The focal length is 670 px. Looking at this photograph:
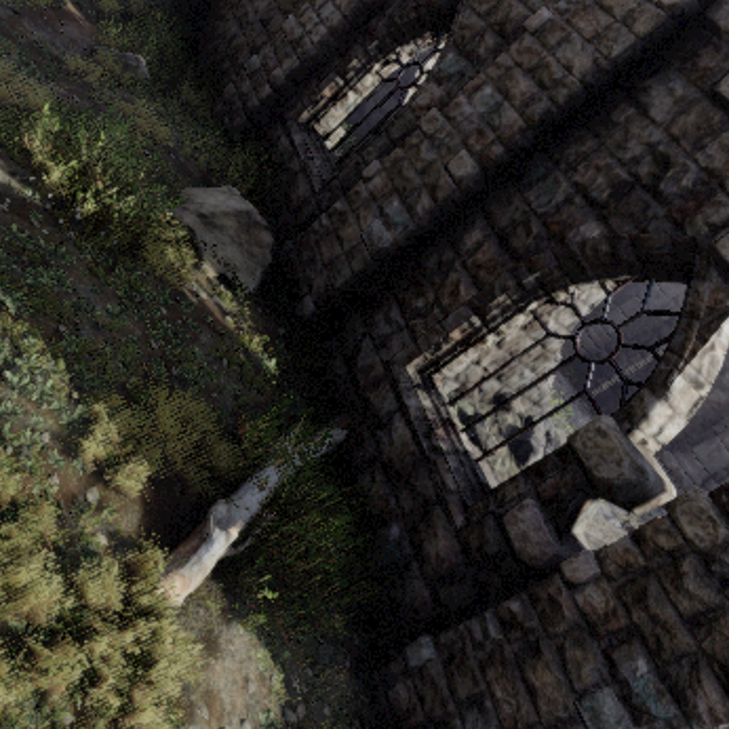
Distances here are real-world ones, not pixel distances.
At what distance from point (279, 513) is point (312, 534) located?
0.71m

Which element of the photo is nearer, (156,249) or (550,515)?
(550,515)

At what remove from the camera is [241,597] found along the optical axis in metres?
5.62

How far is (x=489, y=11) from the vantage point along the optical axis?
28.9 ft

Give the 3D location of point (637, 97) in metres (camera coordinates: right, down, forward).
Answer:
(2.82, -2.82, 7.12)

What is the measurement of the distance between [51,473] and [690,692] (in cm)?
468

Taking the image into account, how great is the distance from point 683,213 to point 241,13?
35.0 feet

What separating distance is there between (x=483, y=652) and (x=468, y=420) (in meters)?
5.66

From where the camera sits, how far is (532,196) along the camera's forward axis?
7.55 metres

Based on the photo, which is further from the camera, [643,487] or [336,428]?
[336,428]

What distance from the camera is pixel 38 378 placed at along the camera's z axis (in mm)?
4883

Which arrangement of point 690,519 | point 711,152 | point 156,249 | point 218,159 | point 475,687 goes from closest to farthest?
point 690,519 < point 475,687 < point 711,152 < point 156,249 < point 218,159

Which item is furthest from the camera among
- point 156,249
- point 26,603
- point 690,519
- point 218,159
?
point 218,159

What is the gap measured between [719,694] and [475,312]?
3.94m

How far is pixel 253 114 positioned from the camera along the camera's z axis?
36.9 feet

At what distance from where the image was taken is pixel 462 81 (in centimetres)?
874

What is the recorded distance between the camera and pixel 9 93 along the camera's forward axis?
6887mm

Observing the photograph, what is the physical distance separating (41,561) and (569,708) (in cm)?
406

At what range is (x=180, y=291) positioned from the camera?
726 centimetres

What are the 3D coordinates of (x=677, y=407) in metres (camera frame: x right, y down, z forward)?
(2.75, 0.34, 6.46)

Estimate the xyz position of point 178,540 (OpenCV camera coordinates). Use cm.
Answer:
(-149, 136, 537)

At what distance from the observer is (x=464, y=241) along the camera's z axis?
794cm

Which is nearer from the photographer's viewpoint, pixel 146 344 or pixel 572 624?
pixel 572 624
